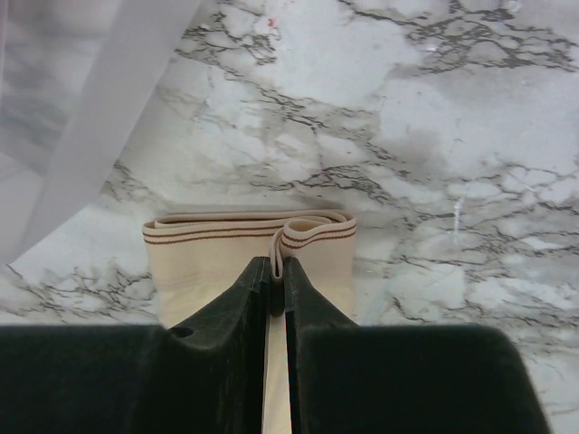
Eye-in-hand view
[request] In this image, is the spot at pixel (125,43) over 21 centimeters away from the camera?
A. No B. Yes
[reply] A
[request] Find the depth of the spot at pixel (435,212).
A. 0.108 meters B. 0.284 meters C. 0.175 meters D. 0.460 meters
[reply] C
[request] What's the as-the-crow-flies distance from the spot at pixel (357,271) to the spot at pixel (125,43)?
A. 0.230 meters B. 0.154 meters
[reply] B
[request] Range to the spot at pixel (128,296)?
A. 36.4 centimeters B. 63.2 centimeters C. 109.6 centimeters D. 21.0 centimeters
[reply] D
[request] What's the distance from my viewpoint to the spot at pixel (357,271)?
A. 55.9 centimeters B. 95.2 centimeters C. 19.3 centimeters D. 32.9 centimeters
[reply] C
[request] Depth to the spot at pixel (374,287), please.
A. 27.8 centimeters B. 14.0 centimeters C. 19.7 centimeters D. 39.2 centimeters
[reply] C
